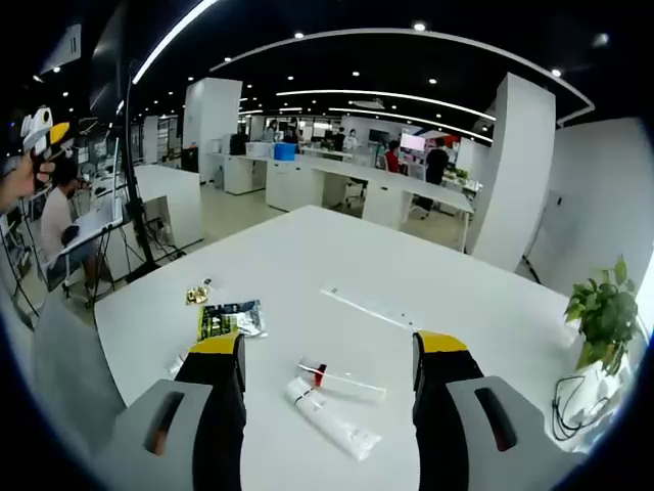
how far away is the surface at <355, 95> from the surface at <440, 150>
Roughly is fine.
3.1m

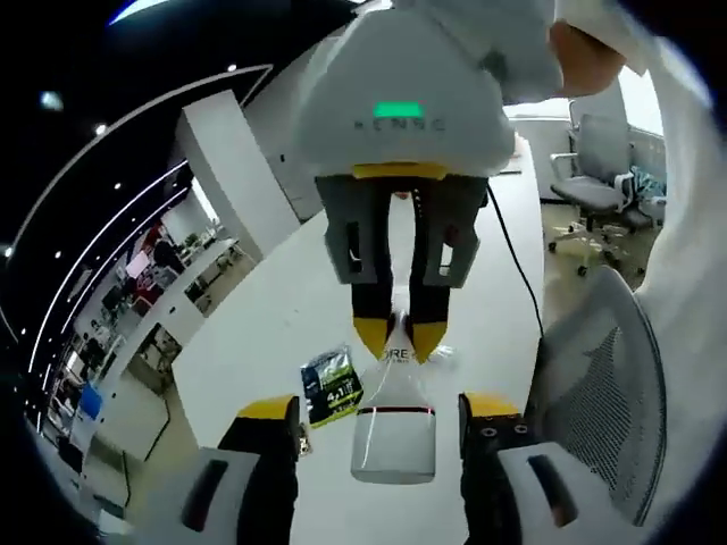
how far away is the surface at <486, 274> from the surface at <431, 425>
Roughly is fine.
0.4m

